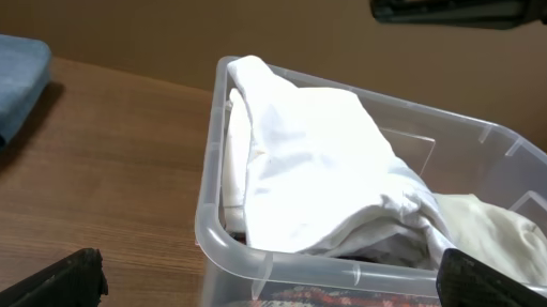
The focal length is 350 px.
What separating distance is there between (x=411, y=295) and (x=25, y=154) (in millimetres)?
372

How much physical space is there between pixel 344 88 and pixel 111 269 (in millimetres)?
290

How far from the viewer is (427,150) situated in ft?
1.447

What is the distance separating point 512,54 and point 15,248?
76.1 cm

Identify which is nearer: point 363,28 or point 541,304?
point 541,304

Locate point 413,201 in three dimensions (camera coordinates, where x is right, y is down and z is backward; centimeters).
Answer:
(8.0, 2.7, -19.9)

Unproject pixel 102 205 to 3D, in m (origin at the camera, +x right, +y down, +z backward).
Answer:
(-0.159, 0.049, -0.322)

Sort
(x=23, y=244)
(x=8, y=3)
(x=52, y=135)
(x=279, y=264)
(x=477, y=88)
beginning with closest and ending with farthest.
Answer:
(x=279, y=264), (x=23, y=244), (x=52, y=135), (x=8, y=3), (x=477, y=88)

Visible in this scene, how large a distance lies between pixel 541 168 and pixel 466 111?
31.7cm

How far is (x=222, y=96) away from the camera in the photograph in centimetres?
28.0

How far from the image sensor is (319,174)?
0.238 meters

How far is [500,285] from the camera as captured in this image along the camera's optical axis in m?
0.072

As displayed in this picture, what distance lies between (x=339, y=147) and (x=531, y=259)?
0.214m

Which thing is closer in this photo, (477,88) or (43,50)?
(43,50)

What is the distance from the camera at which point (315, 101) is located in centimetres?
34.5

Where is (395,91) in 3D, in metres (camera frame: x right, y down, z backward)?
(0.226, -0.115, -0.639)

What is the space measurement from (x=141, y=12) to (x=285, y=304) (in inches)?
19.66

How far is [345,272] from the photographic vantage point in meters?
0.162

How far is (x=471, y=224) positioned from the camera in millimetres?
352

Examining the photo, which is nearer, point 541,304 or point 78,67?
point 541,304

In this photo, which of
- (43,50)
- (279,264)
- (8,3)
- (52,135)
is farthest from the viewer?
(8,3)

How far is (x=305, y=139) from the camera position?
270 millimetres

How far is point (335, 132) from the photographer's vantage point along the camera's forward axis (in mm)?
302
